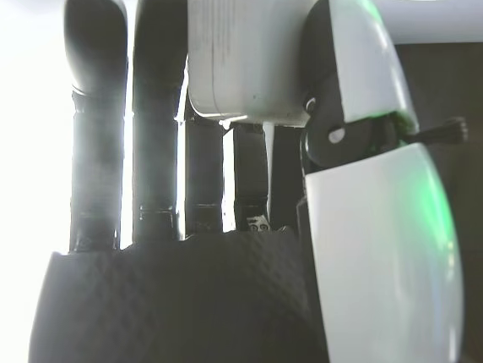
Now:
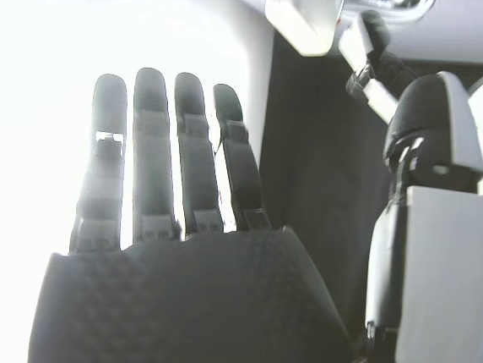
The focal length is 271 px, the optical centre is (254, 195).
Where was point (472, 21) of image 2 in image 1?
out of view
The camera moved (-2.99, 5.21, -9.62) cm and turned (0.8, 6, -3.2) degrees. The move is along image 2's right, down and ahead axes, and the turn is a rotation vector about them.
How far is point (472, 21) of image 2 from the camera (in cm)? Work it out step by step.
Same point in image 1: out of view, so can't triangulate
Depth ~ 38.2 cm
